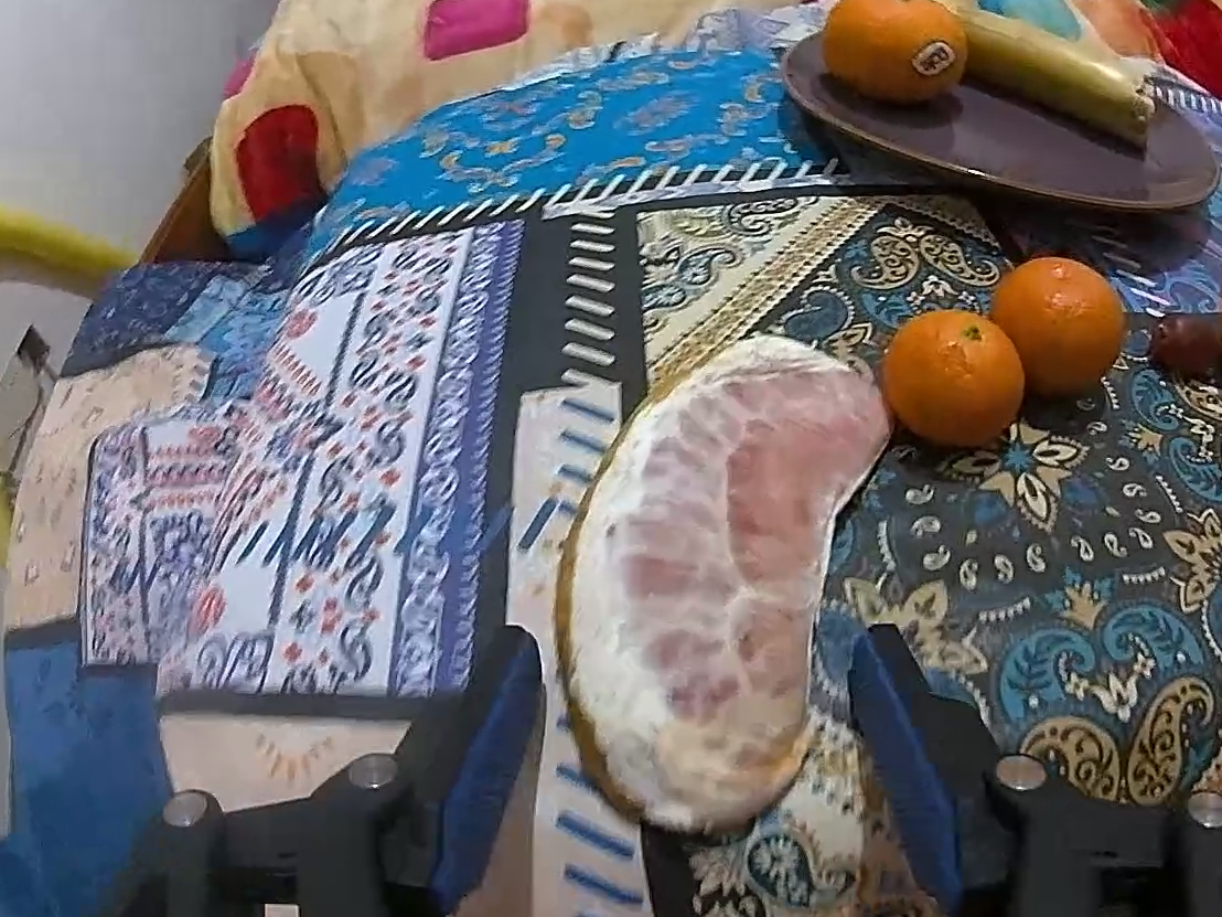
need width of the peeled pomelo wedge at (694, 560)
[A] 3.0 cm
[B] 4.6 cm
B
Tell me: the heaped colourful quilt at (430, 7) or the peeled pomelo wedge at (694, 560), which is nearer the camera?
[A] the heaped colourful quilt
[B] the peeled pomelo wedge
B
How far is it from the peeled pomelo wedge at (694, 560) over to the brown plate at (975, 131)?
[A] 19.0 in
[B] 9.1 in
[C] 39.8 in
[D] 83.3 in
B
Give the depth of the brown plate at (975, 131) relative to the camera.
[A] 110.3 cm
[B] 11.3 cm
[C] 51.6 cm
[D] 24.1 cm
D
